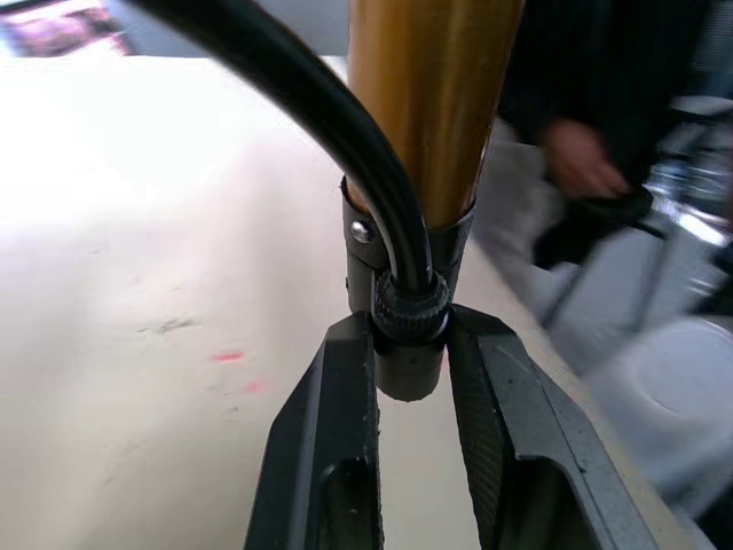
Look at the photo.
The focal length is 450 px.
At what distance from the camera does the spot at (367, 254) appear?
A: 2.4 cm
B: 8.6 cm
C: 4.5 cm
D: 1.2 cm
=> B
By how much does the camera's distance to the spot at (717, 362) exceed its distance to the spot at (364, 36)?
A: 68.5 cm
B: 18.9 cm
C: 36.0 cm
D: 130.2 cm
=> B
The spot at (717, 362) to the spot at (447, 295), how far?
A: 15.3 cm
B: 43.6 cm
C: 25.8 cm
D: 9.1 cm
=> C
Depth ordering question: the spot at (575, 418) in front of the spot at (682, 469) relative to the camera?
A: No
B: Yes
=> B
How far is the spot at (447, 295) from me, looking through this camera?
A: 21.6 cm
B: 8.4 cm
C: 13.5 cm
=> B
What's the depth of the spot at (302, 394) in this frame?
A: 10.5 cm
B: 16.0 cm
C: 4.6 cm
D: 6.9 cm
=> D
